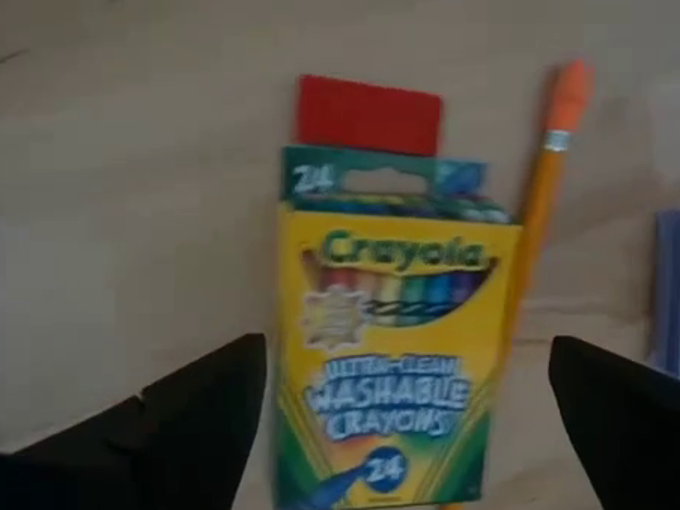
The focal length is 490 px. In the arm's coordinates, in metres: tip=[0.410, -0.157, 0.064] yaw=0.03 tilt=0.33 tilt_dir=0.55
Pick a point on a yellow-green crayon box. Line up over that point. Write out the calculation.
Yellow-green crayon box: at (391, 276)
Going straight down, the gripper lands at: (367, 315)
Error right in the image ≈ 0.007 m
Error up in the image ≈ 0.012 m
Image right, in the arm's axes = (cos(yaw), sin(yaw)) = (cos(0.03), sin(0.03)) = (1.000, 0.030)
Image up, in the arm's axes = (-sin(yaw), cos(yaw)) = (-0.030, 1.000)
Move = error right × image right + error up × image up = 0.007 × (1.000, 0.030) + 0.012 × (-0.030, 1.000) = (0.007, 0.012) m
Target = tip + move = (0.410, -0.157) + (0.007, 0.012) = (0.417, -0.145) m
Distance to move = √(0.007² + 0.012²) = 0.014 m
Lined up to begin with (within 0.02 m)? 0.014 < 0.02, so yes
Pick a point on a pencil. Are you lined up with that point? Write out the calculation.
Pencil: at (575, 80)
Going straight down, the gripper lands at: (367, 315)
Error right in the image ≈ 0.080 m
Error up in the image ≈ 0.075 m
Image right, in the arm's axes = (cos(yaw), sin(yaw)) = (cos(0.03), sin(0.03)) = (1.000, 0.030)
Image up, in the arm's axes = (-sin(yaw), cos(yaw)) = (-0.030, 1.000)
Move = error right × image right + error up × image up = 0.080 × (1.000, 0.030) + 0.075 × (-0.030, 1.000) = (0.078, 0.077) m
Target = tip + move = (0.410, -0.157) + (0.078, 0.077) = (0.488, -0.080) m
Distance to move = √(0.078² + 0.077²) = 0.110 m
Lined up (within 0.02 m)? 0.110 ≥ 0.02, so no
